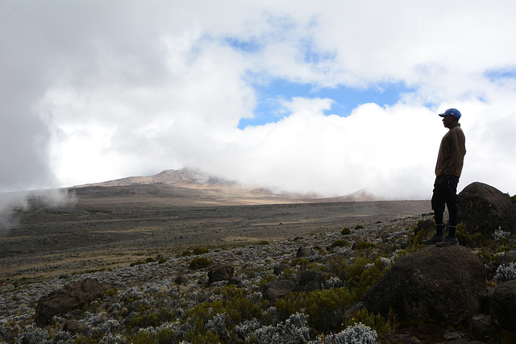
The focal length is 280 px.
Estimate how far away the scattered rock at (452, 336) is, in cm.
385.5
